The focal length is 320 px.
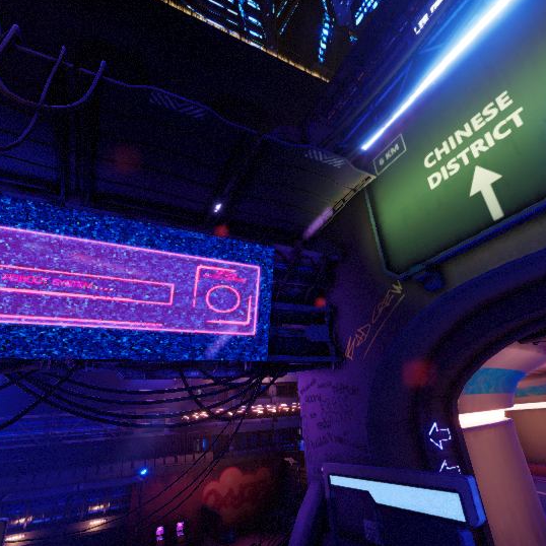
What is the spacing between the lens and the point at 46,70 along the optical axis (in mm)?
6837

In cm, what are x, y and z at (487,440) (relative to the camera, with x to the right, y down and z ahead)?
(1080, 844, 1618)

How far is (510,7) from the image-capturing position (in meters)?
8.57

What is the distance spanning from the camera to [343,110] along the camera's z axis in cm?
4247

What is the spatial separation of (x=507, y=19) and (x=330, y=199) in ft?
22.1

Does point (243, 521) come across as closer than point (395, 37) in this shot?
Yes

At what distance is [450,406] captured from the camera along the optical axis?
14.2m

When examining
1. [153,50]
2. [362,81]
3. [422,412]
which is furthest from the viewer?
[153,50]

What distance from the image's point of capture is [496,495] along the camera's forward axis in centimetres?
1488

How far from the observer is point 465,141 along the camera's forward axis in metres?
9.41

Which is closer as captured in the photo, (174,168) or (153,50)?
(174,168)

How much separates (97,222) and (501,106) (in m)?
11.9

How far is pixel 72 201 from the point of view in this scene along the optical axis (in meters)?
9.98

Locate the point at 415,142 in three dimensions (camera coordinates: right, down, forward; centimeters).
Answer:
(491, -449, 1107)

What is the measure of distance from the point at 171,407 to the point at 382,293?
29524mm

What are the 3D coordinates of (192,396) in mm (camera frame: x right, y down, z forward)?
(-2686, 4113, 10904)

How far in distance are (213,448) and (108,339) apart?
26.7 meters

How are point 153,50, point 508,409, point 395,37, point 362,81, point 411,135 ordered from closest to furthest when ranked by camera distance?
point 411,135 < point 395,37 < point 362,81 < point 508,409 < point 153,50

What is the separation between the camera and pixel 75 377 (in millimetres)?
46704

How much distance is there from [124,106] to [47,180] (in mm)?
3785

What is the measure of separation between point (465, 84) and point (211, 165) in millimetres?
8003

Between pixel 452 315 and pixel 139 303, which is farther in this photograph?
pixel 452 315

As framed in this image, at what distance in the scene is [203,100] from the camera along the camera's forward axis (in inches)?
2694
